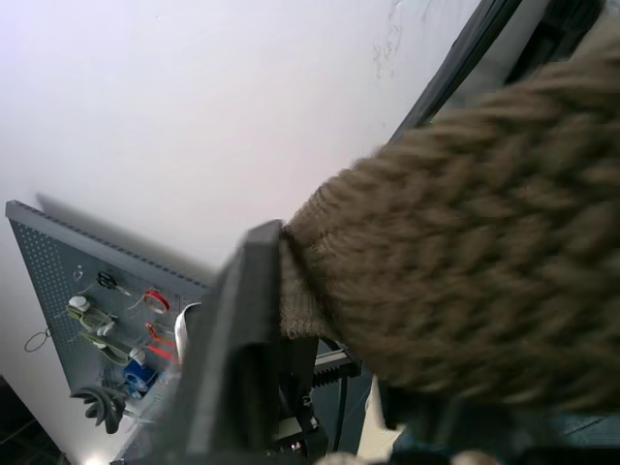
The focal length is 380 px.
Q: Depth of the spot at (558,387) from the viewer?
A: The camera is 7.9 centimeters from the spot at (558,387).
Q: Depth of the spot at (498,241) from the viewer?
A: The camera is 7.6 centimeters from the spot at (498,241).
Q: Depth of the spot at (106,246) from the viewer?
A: The camera is 98.2 centimeters from the spot at (106,246).
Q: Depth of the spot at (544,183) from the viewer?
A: The camera is 6.3 centimeters from the spot at (544,183).
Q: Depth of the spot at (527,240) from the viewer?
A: The camera is 7.0 centimeters from the spot at (527,240).
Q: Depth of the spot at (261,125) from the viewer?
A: The camera is 74.5 centimeters from the spot at (261,125).
